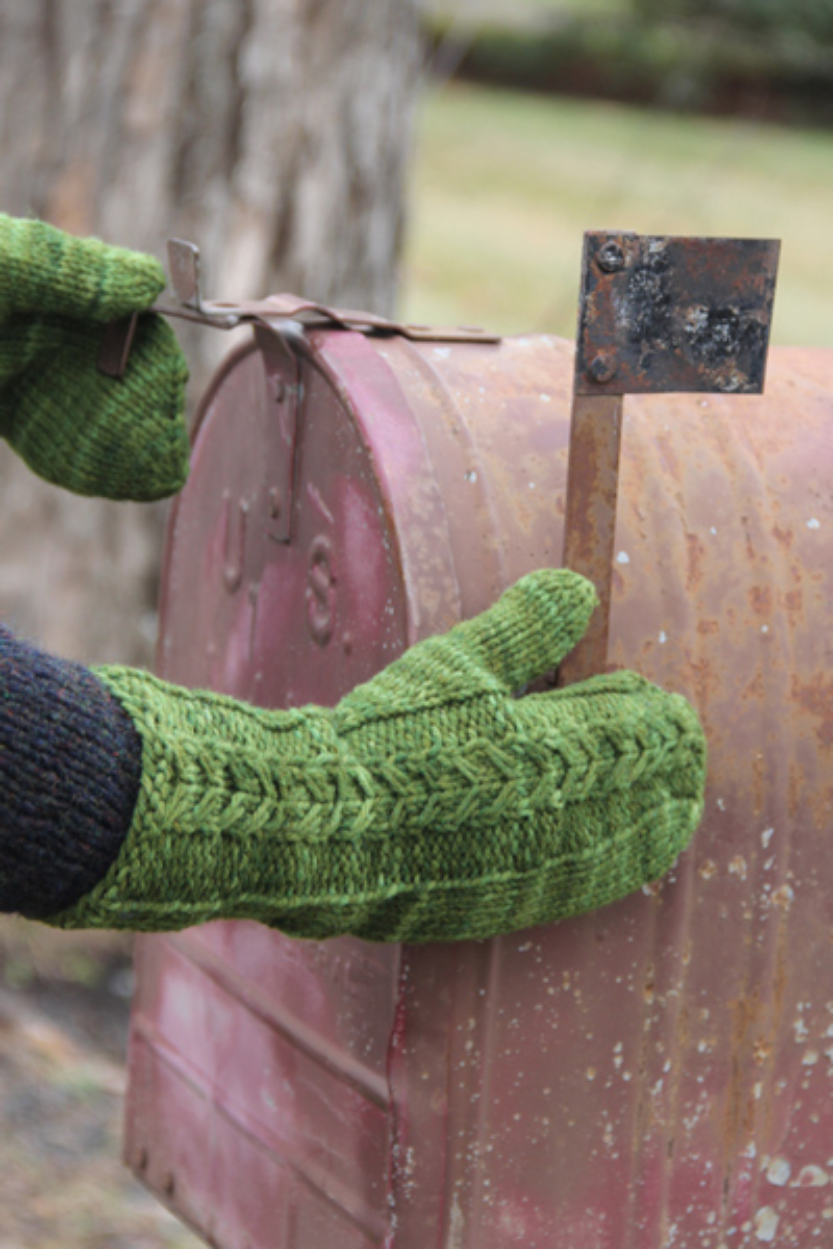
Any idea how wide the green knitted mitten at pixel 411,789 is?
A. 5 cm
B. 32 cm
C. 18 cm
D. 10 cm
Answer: D. 10 cm
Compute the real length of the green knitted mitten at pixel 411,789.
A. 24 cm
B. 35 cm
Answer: A. 24 cm
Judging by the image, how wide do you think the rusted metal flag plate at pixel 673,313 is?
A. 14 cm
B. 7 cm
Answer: B. 7 cm
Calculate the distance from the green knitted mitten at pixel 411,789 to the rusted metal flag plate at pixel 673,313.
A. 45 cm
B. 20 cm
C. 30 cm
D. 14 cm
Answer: B. 20 cm
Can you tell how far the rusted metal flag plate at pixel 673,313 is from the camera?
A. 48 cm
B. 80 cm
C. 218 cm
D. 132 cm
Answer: B. 80 cm
